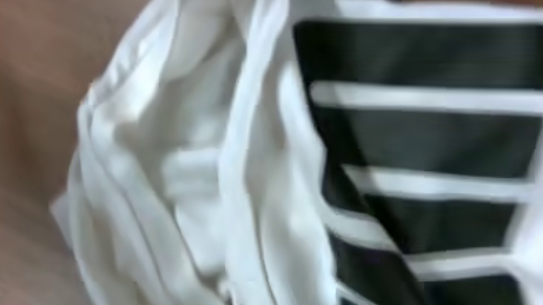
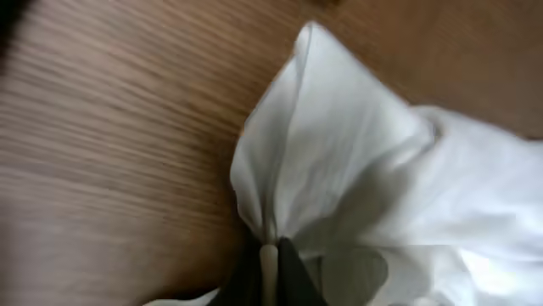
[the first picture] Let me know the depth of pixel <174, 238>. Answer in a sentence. I'd say 197 mm.
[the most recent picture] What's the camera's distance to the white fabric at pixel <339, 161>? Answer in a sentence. Its depth is about 108 mm.
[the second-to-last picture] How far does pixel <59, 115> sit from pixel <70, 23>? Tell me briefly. Estimated: 53 mm.
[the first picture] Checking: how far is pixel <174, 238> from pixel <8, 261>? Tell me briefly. approx 134 mm
